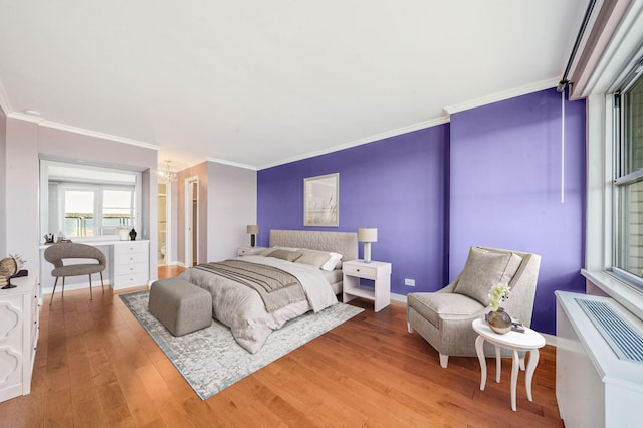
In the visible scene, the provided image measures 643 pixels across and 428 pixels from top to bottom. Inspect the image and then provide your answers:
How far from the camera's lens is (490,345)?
2008mm

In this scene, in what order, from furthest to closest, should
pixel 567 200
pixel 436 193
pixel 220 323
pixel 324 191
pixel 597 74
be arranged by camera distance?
pixel 324 191 > pixel 436 193 > pixel 220 323 > pixel 567 200 > pixel 597 74

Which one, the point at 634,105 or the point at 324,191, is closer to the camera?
the point at 634,105

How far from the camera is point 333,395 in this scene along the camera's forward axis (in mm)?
1733

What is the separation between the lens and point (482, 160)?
9.25 feet

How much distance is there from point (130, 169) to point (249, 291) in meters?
3.89

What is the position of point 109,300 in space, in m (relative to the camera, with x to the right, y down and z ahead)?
(-3.19, 1.31, 3.64)

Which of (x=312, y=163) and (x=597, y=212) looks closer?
(x=597, y=212)

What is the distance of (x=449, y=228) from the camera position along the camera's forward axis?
3.14m

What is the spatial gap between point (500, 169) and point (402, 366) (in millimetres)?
2314

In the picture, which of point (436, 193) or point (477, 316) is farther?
point (436, 193)

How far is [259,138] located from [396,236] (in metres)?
2.81

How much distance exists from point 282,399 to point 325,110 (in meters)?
3.01

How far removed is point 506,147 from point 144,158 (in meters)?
5.58

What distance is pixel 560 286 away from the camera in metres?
2.37

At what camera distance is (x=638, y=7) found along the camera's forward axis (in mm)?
1335

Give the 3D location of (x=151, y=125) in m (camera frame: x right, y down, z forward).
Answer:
(-2.50, -1.30, 3.55)

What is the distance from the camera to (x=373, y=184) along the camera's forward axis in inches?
160

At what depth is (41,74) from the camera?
91.8 inches

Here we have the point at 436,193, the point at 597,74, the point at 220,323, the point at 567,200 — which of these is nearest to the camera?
the point at 597,74

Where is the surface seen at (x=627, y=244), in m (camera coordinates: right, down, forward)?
(2.48, 0.25, 1.96)

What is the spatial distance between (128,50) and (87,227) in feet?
12.4

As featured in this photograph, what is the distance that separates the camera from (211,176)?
5434mm
